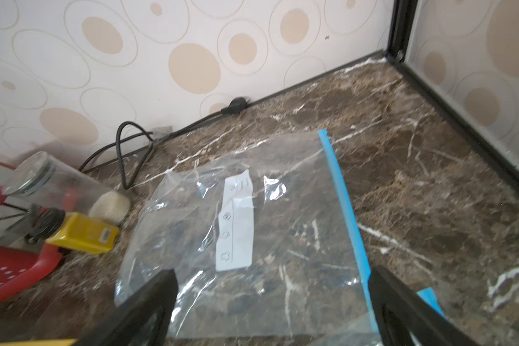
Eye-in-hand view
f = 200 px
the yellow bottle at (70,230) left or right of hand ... left
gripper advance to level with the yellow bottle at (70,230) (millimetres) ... 171
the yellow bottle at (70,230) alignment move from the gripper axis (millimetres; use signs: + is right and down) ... [-315, 135]
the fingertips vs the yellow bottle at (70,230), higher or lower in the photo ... lower
